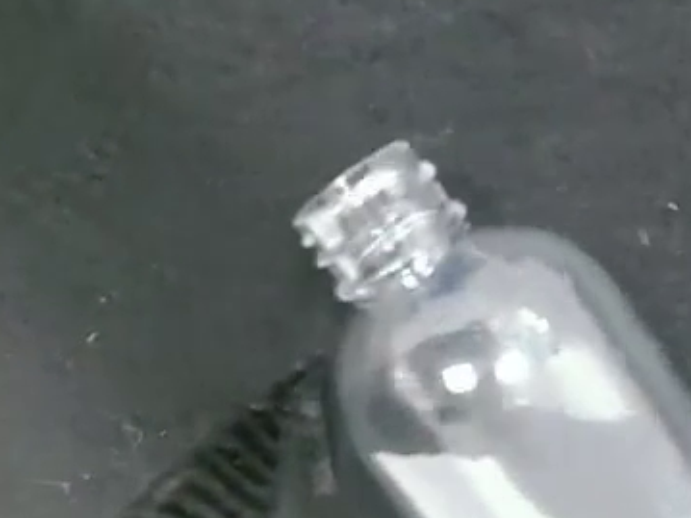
Input: From where this photo was taken, how far away is the spot at pixel 193,274 in inches? Leave out the unit.
Output: 5.7
Input: From where this photo was taken, how far away is the spot at pixel 120,139 in inches? Leave out the unit.
Output: 5.3
Input: From where this photo was taken, how far away is the spot at pixel 91,517 in inches? Leave out the unit.
Output: 6.7
Input: From where this photo was taken, how far away is the spot at pixel 435,10 in inches? Leave out the unit.
Output: 4.7
Input: From where this photo was taken, how far away is the spot at pixel 505,79 in inches? Leave out the unit.
Output: 4.9
Input: From where this photo was taken, how far away is the spot at pixel 613,66 in inches? Leave out the unit.
Output: 4.7
Input: please estimate depth for the spot at pixel 110,270
(Unit: inches) Leave out the unit.
Output: 5.7
Input: Measure the spot at pixel 435,10 to the spot at pixel 120,139, straight line. (Unit: inches) Leave out the unit.
Output: 2.0
